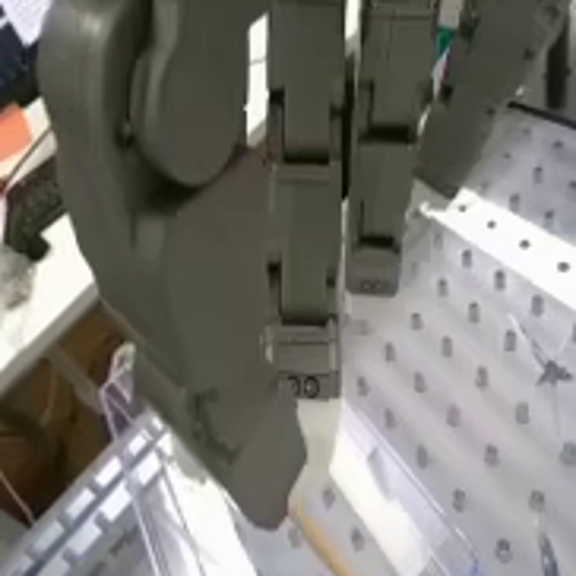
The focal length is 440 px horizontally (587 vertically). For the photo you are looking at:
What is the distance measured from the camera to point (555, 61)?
13.10 inches

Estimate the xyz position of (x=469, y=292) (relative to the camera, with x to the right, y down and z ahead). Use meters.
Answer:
(0.118, 0.002, 0.282)

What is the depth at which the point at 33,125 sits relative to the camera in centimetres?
95.2

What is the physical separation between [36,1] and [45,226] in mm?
321

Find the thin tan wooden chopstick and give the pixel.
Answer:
[340,561]

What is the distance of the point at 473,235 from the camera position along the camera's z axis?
0.995 feet

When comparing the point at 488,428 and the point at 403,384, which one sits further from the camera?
the point at 403,384

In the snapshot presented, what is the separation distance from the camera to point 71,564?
12.05 inches

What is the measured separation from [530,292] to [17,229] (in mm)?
714

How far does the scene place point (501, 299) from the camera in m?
0.27

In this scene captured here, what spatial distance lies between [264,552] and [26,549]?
18.3cm

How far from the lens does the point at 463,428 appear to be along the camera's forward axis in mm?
242

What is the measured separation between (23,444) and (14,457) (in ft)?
0.14

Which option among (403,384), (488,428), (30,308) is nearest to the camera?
(488,428)

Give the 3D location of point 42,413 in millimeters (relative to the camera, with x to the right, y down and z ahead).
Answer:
(-870, 333, 1534)

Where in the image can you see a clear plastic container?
(457, 549)

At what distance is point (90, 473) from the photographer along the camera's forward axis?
1.063 ft

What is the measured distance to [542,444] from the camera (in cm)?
22.3

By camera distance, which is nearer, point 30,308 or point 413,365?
point 413,365
